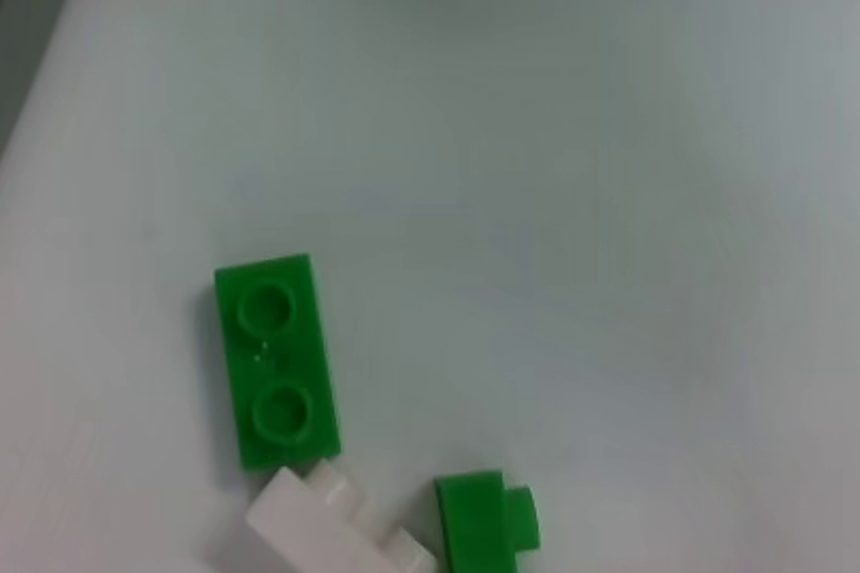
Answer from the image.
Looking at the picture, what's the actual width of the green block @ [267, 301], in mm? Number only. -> 15
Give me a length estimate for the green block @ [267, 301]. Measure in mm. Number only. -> 32
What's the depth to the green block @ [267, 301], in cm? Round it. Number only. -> 21
